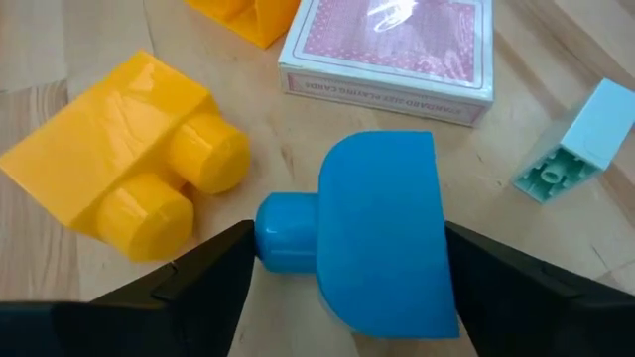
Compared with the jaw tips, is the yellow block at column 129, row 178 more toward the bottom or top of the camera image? Top
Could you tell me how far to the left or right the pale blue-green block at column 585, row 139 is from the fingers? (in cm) 8.0 centimeters to the right
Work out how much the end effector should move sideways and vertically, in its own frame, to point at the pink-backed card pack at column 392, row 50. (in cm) 2.2 centimeters to the right and 6.2 centimeters up
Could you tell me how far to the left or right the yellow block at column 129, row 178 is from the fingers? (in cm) 7.3 centimeters to the left
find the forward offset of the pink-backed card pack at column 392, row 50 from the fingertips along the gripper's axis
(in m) 0.057 meters
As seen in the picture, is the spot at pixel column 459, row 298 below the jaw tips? Yep
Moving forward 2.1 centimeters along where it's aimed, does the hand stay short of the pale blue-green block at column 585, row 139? Nope
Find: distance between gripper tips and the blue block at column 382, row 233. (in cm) 2.0 centimeters
